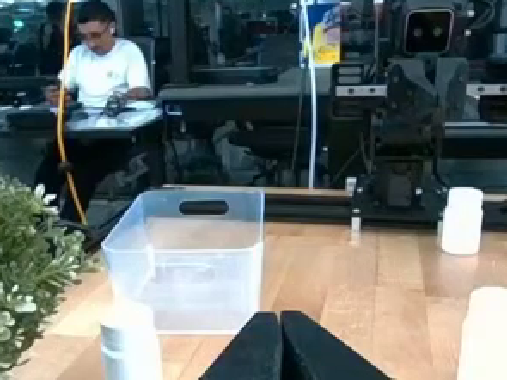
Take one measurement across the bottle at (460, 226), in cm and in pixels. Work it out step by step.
Real size ≈ 7.6 cm
Opposite edges: (460, 188), (460, 255)
Size in the image = 255 − 188 = 67 px
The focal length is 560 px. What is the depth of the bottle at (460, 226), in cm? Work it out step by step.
Distance from the camera = focal length × real size ÷ size in the image = 560 × 7.6 ÷ 67 = 63.5 cm
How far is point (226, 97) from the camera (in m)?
1.093
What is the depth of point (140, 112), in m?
2.400
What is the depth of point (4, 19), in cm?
303.0
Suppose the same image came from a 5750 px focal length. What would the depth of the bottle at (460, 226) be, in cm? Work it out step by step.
Distance from the camera = focal length × real size ÷ size in the image = 5750 × 7.6 ÷ 67 = 652.2 cm
